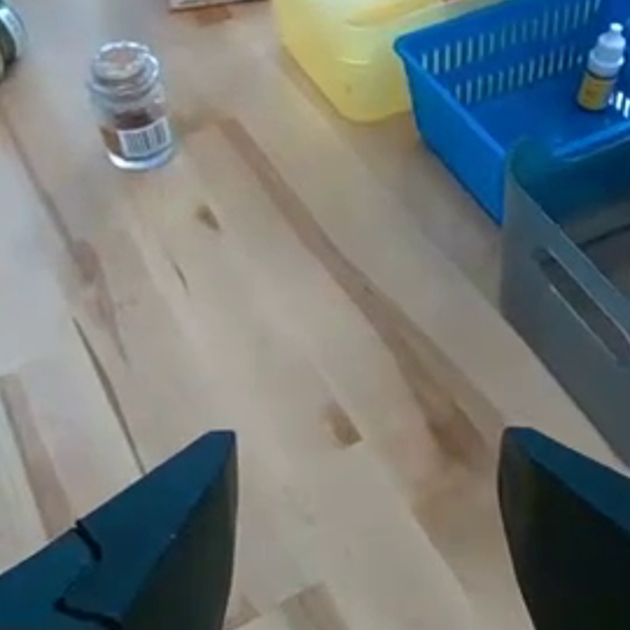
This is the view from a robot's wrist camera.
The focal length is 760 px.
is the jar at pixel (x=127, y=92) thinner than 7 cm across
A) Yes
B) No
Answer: A)
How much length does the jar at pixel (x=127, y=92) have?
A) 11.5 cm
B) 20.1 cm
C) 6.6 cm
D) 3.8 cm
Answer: C)
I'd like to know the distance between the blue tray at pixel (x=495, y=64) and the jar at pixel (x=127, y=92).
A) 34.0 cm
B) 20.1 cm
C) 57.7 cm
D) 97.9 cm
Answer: B)
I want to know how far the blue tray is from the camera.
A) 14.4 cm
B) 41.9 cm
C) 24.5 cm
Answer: B)
